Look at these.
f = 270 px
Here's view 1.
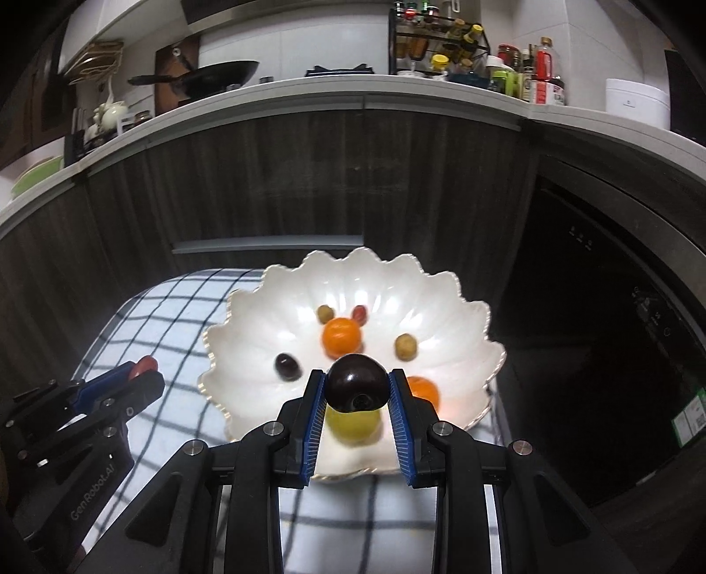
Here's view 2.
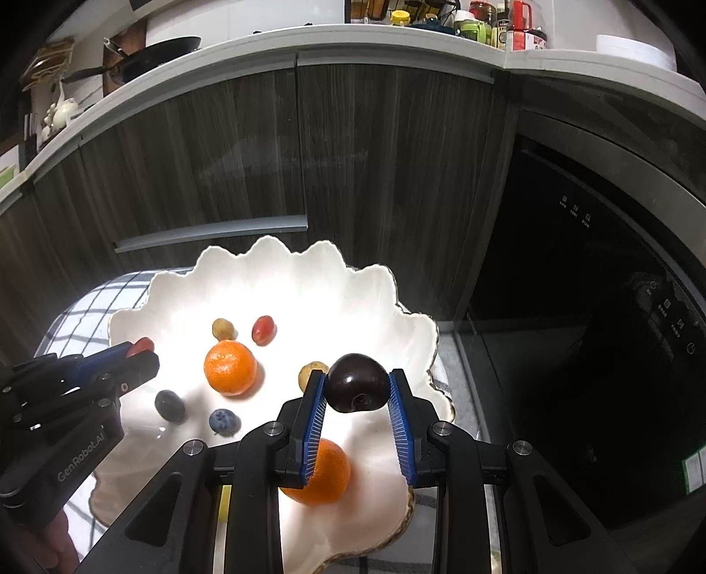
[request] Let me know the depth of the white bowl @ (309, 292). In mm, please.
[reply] 249
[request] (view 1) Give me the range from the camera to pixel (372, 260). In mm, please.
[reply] 358
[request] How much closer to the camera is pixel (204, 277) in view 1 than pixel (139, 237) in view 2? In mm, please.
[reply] 95
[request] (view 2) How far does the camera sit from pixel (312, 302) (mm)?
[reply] 248
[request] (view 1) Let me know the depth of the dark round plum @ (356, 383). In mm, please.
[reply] 107
